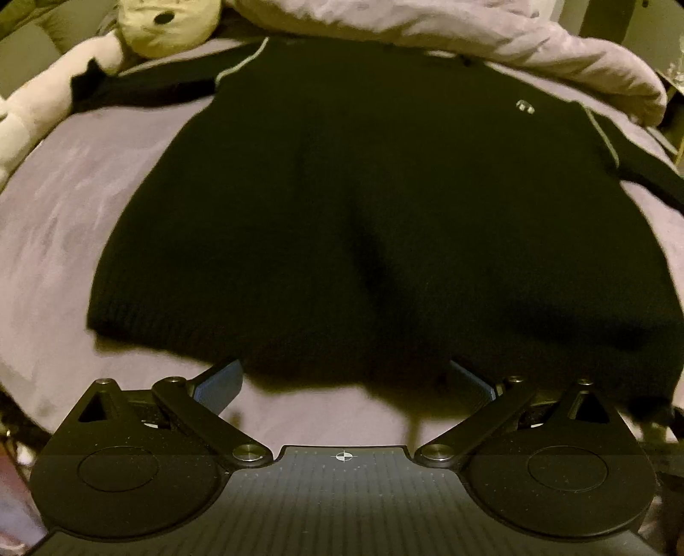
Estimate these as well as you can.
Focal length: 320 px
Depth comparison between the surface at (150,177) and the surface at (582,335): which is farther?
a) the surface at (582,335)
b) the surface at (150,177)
b

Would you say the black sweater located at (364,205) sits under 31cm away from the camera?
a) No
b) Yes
b

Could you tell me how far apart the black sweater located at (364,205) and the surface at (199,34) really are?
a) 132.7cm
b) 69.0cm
b

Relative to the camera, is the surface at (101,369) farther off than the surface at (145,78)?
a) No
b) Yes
a

